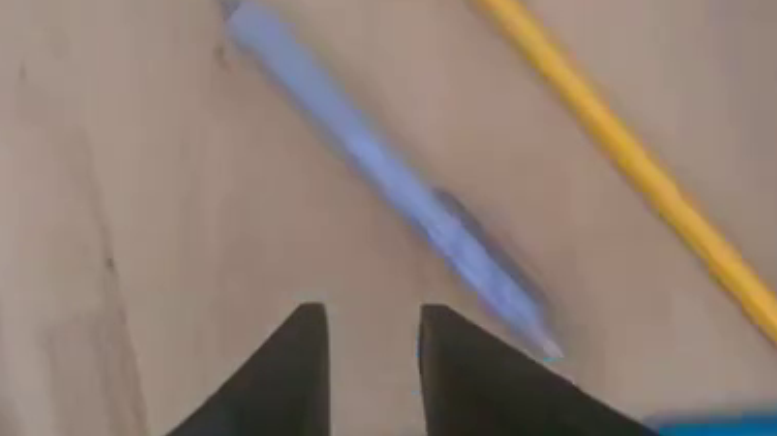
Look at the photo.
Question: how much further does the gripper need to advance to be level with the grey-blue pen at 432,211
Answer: 3.4 in

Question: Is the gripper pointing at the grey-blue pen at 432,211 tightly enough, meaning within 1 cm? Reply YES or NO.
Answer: NO

